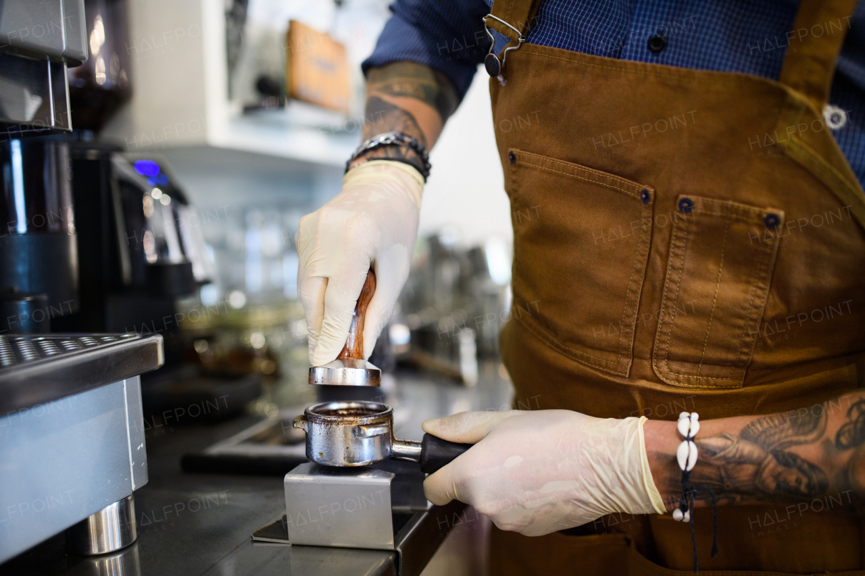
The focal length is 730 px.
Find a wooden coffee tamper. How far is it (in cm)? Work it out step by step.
Pixel: (351, 350)
Edges: (340, 385), (374, 273)
Span in the image = sqrt((374 - 340)^2 + (385 - 273)^2) = 117 px
True span ≈ 9.1 cm
Distance = focal length * true span / span in the image = 730 * 9.1 / 117 = 56.8 cm
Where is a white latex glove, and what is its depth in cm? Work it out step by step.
Pixel: (544, 468)
Edges: (426, 477), (649, 474)
Span in the image = sqrt((649 - 426)^2 + (477 - 474)^2) = 223 px
True span ≈ 18.0 cm
Distance = focal length * true span / span in the image = 730 * 18.0 / 223 = 58.9 cm
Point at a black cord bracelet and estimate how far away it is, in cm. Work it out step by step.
Pixel: (395, 142)
Edges: (358, 146), (428, 154)
Span in the image = sqrt((428 - 358)^2 + (154 - 146)^2) = 70 px
True span ≈ 7.2 cm
Distance = focal length * true span / span in the image = 730 * 7.2 / 70 = 75.1 cm
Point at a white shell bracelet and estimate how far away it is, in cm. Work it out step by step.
Pixel: (686, 452)
Edges: (681, 520), (690, 412)
Span in the image = sqrt((690 - 681)^2 + (520 - 412)^2) = 108 px
True span ≈ 8.3 cm
Distance = focal length * true span / span in the image = 730 * 8.3 / 108 = 56.1 cm
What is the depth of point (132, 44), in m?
0.935
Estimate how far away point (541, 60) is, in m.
0.621
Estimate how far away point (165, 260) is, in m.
0.802
